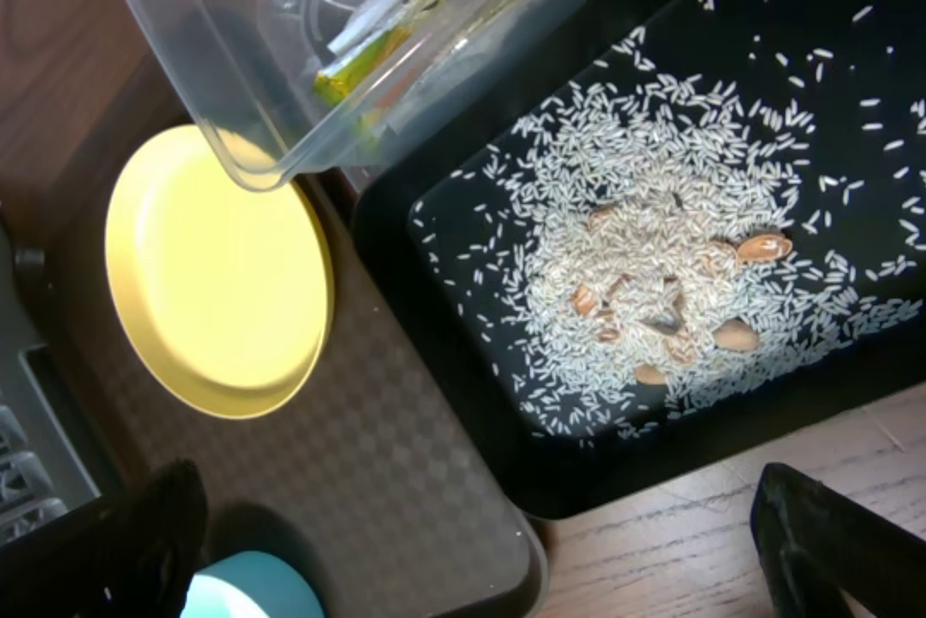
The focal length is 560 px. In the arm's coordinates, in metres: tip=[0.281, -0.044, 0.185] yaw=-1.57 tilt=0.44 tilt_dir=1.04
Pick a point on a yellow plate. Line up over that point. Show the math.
Yellow plate: at (220, 266)
Spot straight below the gripper: (622, 305)
Gap right in the image ≈ -0.258 m
Gap up in the image ≈ 0.003 m
Image right, in the arm's axes = (cos(yaw), sin(yaw)) = (cos(-1.57), sin(-1.57)) = (0.001, -1.000)
Image up, in the arm's axes = (-sin(yaw), cos(yaw)) = (1.000, 0.001)
Move = gap right × image right + gap up × image up = -0.258 × (0.001, -1.000) + 0.003 × (1.000, 0.001) = (0.003, 0.258) m
New position = tip + move = (0.281, -0.044) + (0.003, 0.258) = (0.284, 0.214) m
Length of the move = √(0.003² + 0.258²) = 0.258 m
Lined up before the move (within 0.02 m)? 0.258 ≥ 0.02, so no
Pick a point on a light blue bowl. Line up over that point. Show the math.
Light blue bowl: at (249, 586)
Spot straight below the gripper: (622, 305)
Gap right in the image ≈ -0.220 m
Gap up in the image ≈ -0.201 m
Image right, in the arm's axes = (cos(yaw), sin(yaw)) = (cos(-1.57), sin(-1.57)) = (0.001, -1.000)
Image up, in the arm's axes = (-sin(yaw), cos(yaw)) = (1.000, 0.001)
Move = gap right × image right + gap up × image up = -0.220 × (0.001, -1.000) + (-0.201) × (1.000, 0.001) = (-0.201, 0.220) m
New position = tip + move = (0.281, -0.044) + (-0.201, 0.220) = (0.080, 0.176) m
Length of the move = √((-0.201)² + 0.220²) = 0.298 m
Lined up before the move (within 0.02 m)? 0.298 ≥ 0.02, so no
